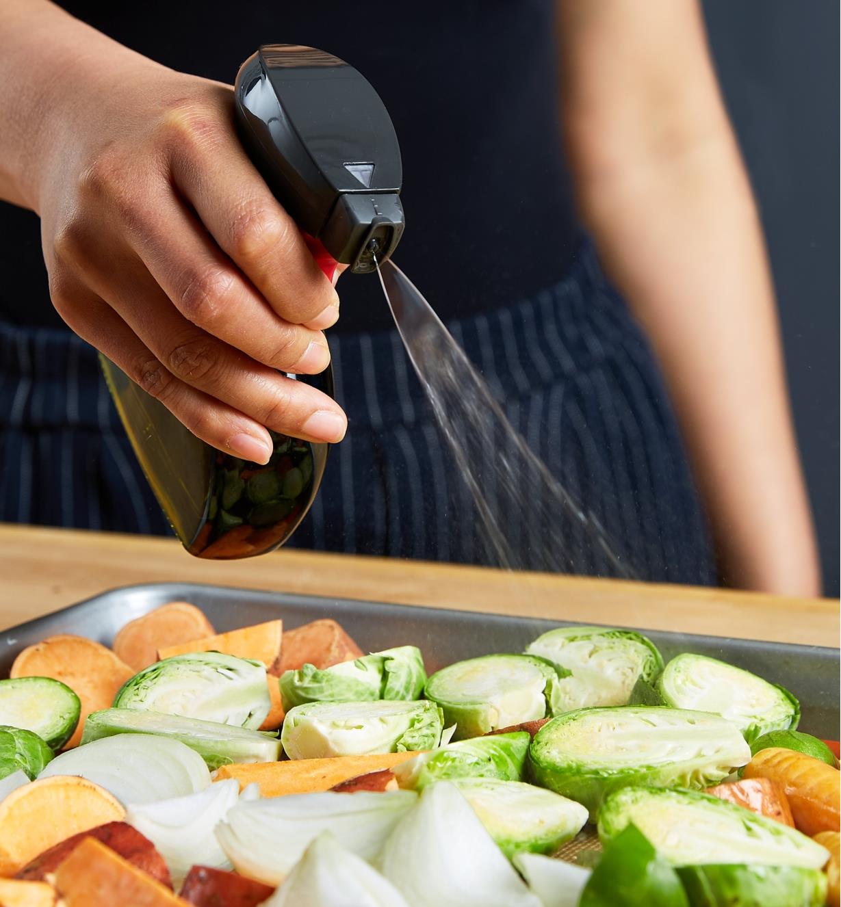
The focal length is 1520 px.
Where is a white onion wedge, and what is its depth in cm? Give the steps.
Pixel: (301, 823)
Endpoints: (222, 845), (468, 807)
Size in pixels = √((468 - 222)² + (845 - 807)²) = 249 px
Actual size ≈ 5.9 cm
Depth = focal length · actual size / size in pixels = 1520 · 5.9 / 249 = 36.0 cm
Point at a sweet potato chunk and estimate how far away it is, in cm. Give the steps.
Pixel: (308, 773)
Endpoints: (217, 780), (415, 754)
Size in pixels = √((415 - 217)² + (780 - 754)²) = 200 px
Actual size ≈ 5.4 cm
Depth = focal length · actual size / size in pixels = 1520 · 5.4 / 200 = 41.0 cm
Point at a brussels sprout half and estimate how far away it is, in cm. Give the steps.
Pixel: (706, 829)
Endpoints: (602, 807), (827, 856)
Size in pixels = √((827 - 602)² + (856 - 807)²) = 230 px
Actual size ≈ 5.5 cm
Depth = focal length · actual size / size in pixels = 1520 · 5.5 / 230 = 36.3 cm
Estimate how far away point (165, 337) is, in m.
0.40
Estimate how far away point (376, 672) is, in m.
0.49
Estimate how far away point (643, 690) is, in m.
0.48
